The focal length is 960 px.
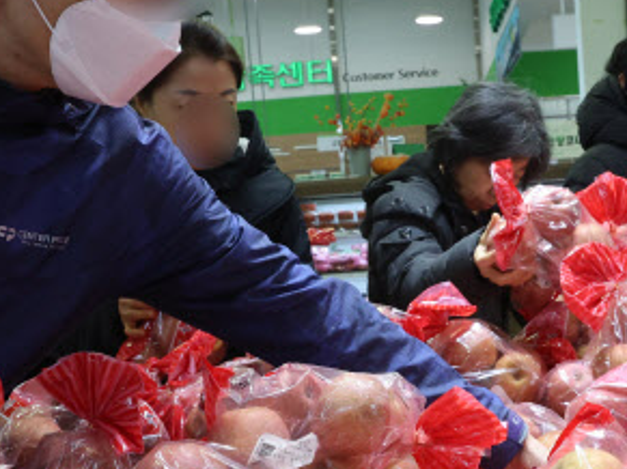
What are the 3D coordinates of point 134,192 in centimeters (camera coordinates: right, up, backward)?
(-26, 6, -150)

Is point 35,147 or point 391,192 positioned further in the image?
point 391,192

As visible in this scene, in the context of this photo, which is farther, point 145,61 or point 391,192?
point 391,192

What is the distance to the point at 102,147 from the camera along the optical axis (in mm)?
1487

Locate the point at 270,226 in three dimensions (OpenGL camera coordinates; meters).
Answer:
(-0.12, 0.02, -2.74)

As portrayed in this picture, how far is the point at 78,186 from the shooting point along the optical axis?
1437 millimetres

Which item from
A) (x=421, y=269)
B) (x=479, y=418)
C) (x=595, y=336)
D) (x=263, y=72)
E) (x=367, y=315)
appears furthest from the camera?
(x=263, y=72)

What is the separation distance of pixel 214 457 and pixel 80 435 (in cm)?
18

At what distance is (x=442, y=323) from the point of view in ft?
6.20

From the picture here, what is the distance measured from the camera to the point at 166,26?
1.51 metres

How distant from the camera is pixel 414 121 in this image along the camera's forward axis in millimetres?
12595

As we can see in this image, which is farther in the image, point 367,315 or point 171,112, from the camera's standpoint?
point 171,112

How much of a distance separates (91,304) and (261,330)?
0.27m

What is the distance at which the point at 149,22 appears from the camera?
4.78 feet

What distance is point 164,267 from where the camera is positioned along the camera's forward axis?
1572mm

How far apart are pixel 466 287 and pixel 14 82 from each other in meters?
1.10

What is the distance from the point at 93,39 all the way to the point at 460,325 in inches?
35.0

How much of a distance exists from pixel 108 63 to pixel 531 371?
3.29ft

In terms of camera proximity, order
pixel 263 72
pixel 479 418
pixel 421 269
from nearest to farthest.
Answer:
pixel 479 418
pixel 421 269
pixel 263 72

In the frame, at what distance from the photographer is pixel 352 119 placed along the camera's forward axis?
11311 millimetres

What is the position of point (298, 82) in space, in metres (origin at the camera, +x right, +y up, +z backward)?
(-0.16, 1.96, -12.89)

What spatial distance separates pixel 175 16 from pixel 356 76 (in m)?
11.5

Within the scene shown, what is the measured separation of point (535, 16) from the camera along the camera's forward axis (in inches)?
449
